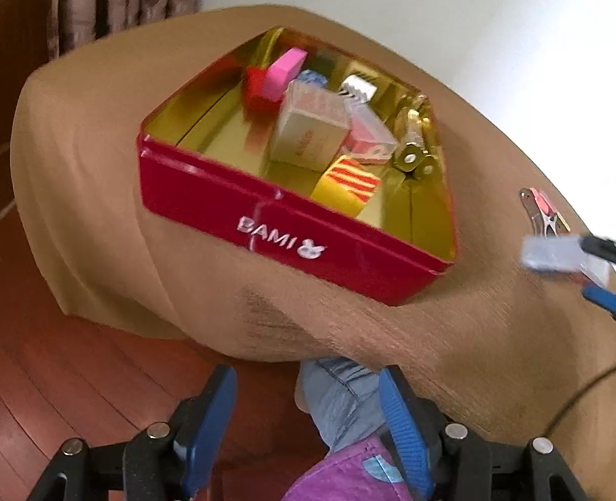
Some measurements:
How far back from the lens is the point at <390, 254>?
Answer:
15.5 cm or so.
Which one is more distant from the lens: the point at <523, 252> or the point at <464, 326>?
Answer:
Looks like the point at <523, 252>.
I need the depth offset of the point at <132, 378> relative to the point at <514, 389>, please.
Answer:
The gap is 39.0 cm.
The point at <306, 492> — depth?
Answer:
Estimated at 15.4 cm.
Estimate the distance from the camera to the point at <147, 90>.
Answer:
Close to 23.8 cm.
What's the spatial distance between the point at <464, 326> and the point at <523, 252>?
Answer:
Roughly 17.0 cm in a straight line.
